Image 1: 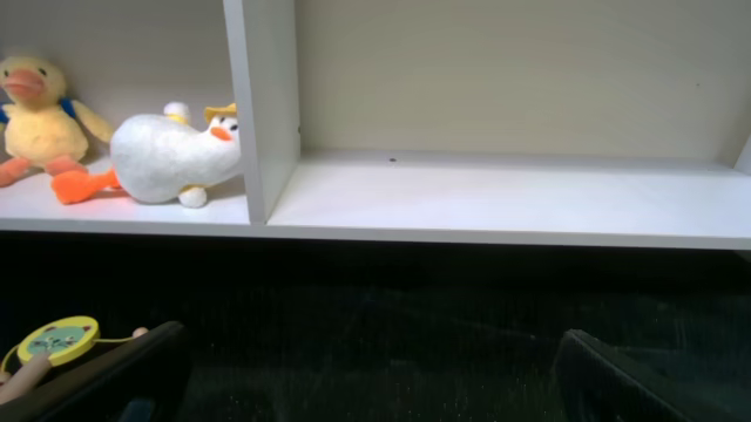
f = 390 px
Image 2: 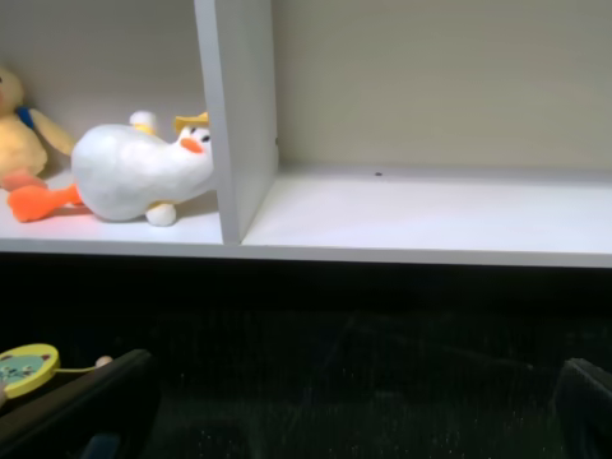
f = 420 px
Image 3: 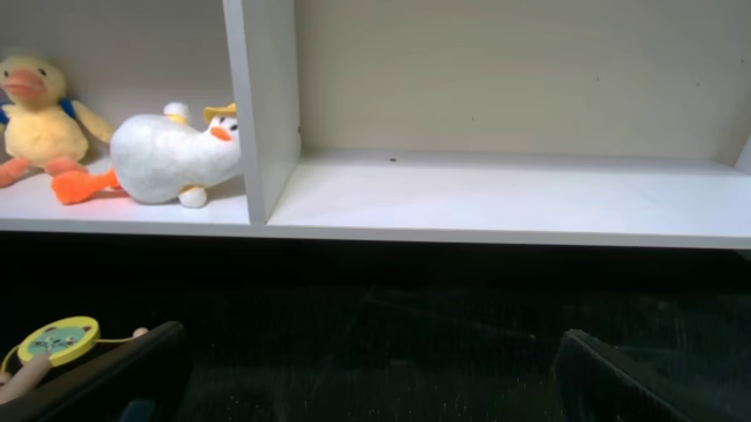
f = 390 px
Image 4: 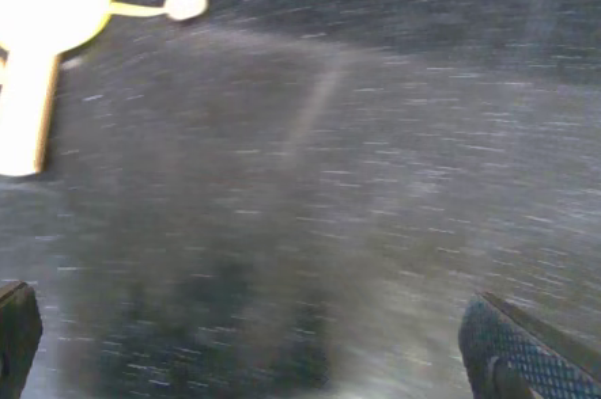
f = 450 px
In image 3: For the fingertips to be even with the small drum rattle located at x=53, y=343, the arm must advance 13.2 cm.
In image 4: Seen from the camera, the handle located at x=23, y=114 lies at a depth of 16.1 cm.
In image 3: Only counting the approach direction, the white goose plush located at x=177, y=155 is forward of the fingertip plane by 22.7 cm.
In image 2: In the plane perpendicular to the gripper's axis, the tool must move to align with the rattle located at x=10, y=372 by 24.7 cm left and 15.1 cm down.
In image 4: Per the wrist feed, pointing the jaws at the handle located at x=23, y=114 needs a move up.
